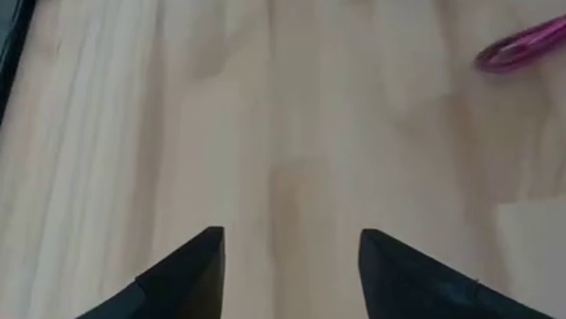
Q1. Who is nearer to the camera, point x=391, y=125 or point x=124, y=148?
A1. point x=391, y=125

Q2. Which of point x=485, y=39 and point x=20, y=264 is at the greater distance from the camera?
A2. point x=20, y=264

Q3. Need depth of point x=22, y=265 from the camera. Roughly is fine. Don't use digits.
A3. four hundred twelve millimetres

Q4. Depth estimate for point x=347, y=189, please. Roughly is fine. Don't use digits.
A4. two hundred ninety-six millimetres

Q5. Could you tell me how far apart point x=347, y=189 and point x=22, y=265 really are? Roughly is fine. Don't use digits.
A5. three hundred thirty-three millimetres

